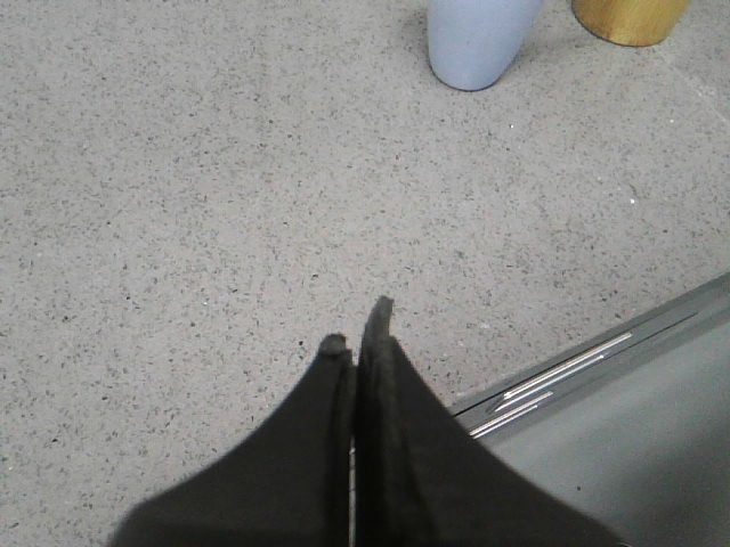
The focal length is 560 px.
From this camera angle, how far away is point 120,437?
281 millimetres

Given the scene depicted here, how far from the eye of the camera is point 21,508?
0.863ft

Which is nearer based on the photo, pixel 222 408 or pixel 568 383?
pixel 222 408

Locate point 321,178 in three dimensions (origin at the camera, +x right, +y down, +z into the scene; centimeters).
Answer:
(-2.9, -4.5, 36.3)

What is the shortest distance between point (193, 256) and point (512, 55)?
24.9cm

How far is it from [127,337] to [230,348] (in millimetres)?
56

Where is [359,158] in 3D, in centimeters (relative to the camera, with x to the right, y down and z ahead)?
(-0.4, -6.0, 37.3)

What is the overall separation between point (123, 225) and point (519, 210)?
0.805 feet

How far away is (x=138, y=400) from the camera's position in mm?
290

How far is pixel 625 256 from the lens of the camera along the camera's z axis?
34.6 cm

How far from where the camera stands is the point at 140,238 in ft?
1.10

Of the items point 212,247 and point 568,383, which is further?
point 212,247

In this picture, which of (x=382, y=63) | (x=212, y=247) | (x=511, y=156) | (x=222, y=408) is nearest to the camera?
(x=222, y=408)

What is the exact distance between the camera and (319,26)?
0.43 metres

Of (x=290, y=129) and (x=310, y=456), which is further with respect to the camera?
(x=290, y=129)

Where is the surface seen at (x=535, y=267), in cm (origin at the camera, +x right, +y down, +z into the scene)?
(10.3, 1.2, 33.9)

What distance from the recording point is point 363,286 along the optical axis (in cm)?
32.7

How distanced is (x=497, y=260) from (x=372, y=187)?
3.62 inches

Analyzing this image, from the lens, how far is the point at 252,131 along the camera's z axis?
379mm

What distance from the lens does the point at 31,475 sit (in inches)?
10.64

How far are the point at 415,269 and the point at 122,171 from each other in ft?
0.64

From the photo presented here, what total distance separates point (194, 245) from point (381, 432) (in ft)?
0.90

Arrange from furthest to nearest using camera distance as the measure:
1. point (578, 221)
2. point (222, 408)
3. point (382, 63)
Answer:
point (382, 63) > point (578, 221) > point (222, 408)
